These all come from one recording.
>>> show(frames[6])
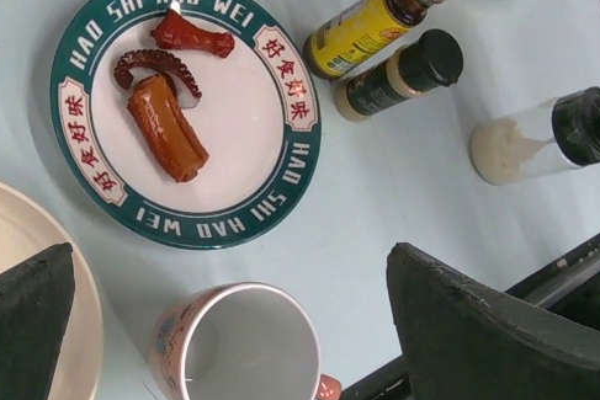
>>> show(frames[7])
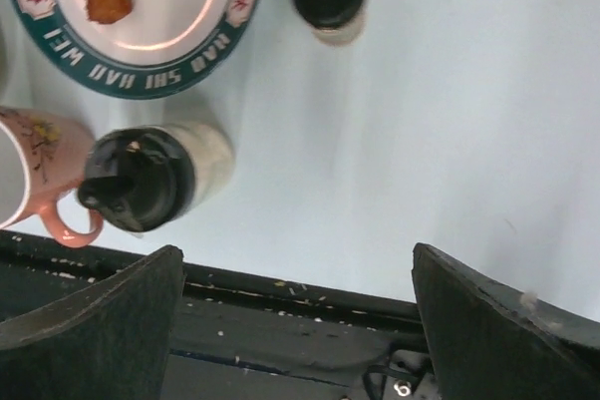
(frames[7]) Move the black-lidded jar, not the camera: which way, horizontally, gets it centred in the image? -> Right.
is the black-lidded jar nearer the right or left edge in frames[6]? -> Right.
